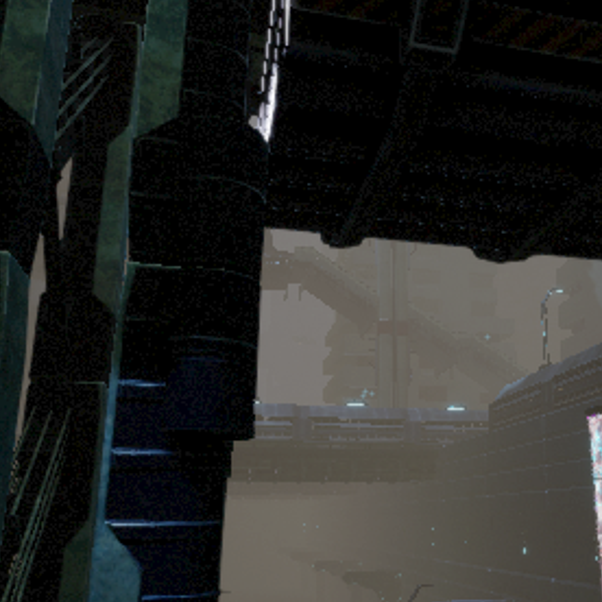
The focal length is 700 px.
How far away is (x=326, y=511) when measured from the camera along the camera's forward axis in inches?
2860

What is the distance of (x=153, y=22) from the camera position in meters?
3.14

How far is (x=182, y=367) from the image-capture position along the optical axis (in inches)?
106

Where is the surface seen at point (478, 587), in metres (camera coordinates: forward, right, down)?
(30.79, 8.32, 13.32)

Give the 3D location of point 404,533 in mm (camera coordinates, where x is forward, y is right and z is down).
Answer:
(43690, 6857, 15022)

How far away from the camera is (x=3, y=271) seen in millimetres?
2756

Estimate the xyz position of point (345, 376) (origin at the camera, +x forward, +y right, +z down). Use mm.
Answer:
(62952, 4431, 6953)

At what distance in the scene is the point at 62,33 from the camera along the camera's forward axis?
3322 millimetres

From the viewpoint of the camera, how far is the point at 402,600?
140 ft

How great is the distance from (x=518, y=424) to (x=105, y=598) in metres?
27.3

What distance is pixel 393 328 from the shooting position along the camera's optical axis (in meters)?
50.6

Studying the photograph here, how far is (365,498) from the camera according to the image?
54.8 m

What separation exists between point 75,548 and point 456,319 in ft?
208

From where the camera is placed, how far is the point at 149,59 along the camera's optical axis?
3.09 m
